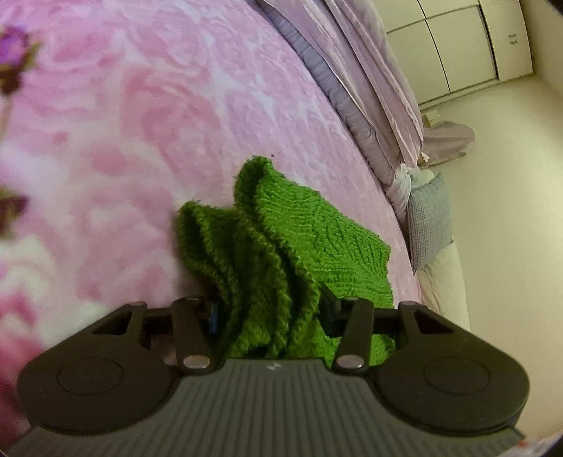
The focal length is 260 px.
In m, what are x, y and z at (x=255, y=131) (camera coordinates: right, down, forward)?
(-0.021, -0.095, 0.261)

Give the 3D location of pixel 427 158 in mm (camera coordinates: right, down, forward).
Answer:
(1106, -474, 1651)

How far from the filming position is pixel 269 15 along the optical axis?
0.471 metres

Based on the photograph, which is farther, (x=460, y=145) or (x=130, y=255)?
(x=460, y=145)

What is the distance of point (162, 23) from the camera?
17.4cm

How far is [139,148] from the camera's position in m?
0.126

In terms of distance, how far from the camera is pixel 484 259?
1.197 meters

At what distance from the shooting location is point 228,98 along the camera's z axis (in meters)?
0.236

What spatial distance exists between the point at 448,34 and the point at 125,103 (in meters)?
2.410

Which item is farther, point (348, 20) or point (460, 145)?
point (460, 145)

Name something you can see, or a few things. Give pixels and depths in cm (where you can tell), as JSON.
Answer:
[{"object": "bed", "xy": [141, 123], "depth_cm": 13.1}, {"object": "green knitted garment", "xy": [317, 239]}, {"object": "checked pillow", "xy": [431, 218], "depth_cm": 107.5}]

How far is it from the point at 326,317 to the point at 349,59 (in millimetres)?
672

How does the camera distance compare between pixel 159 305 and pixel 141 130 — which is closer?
pixel 159 305

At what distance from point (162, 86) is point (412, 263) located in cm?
127.1

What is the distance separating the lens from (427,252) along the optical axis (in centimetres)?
112.4

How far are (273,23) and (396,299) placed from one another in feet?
2.589

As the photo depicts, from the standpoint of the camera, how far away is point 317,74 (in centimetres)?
59.4

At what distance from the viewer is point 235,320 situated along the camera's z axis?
0.106 m
